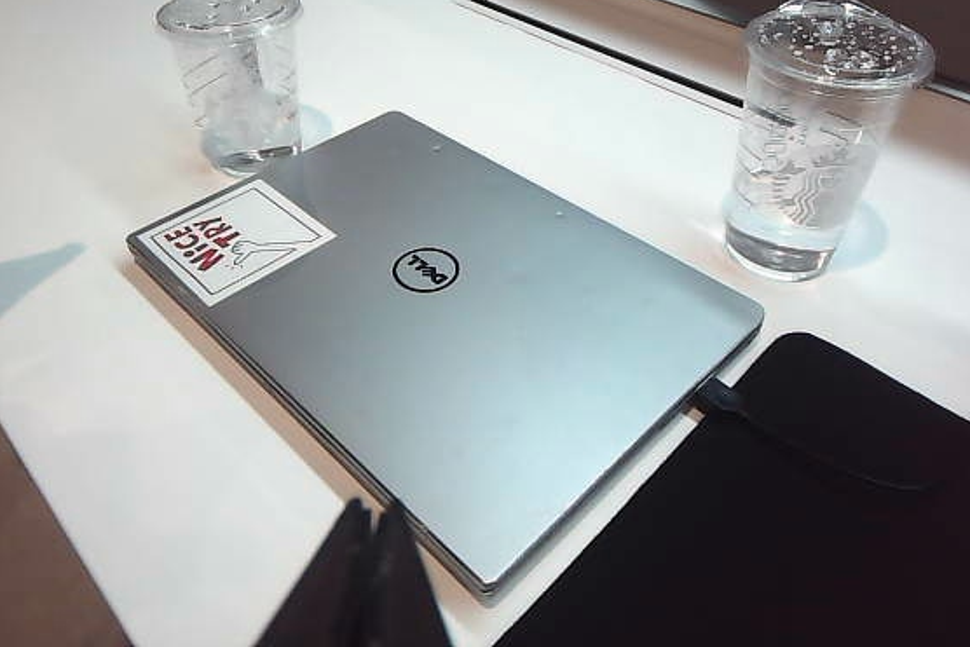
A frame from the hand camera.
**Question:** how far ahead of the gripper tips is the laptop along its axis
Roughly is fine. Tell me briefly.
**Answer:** 28 centimetres or so.

